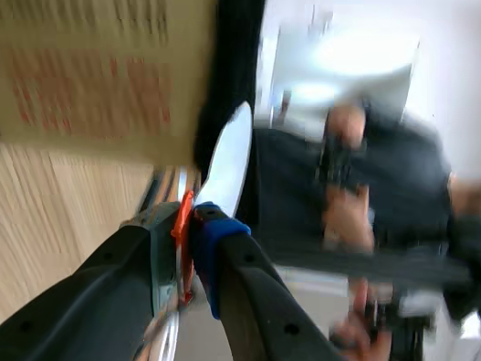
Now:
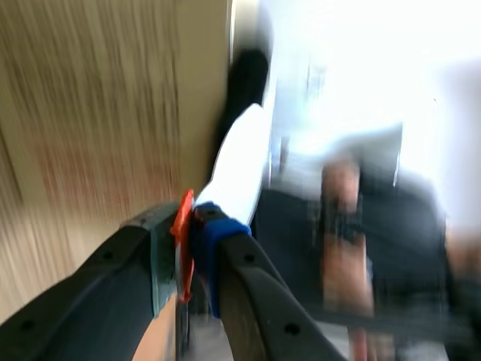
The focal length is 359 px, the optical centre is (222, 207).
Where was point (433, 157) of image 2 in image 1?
[440, 104]
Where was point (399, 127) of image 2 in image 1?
[408, 68]
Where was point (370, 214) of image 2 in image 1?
[373, 161]
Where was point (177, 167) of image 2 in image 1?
[165, 71]
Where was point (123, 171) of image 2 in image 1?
[102, 78]
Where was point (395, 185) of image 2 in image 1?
[401, 130]
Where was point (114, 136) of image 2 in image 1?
[88, 32]
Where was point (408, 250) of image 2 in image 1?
[411, 197]
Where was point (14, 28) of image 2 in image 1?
out of view
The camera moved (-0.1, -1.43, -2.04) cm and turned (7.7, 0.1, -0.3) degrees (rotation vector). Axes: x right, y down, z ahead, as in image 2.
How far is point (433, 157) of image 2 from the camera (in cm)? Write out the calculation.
Match in image 1: (440, 104)
Lens distortion: small
Corrected for the turn = (440, 104) rotated by (-7.7, -0.1, 0.3) degrees = (433, 156)
Shift in y = 156 - 157 = -1 px, too small to triangulate
Estimated depth ≈ 250.4 cm
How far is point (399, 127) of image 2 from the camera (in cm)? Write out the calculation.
Match in image 1: (408, 68)
Lens distortion: small
Corrected for the turn = (408, 68) rotated by (-7.7, -0.1, 0.3) degrees = (400, 122)
Shift in y = 122 - 127 = -5 px, too small to triangulate
Estimated depth ≈ 260.1 cm
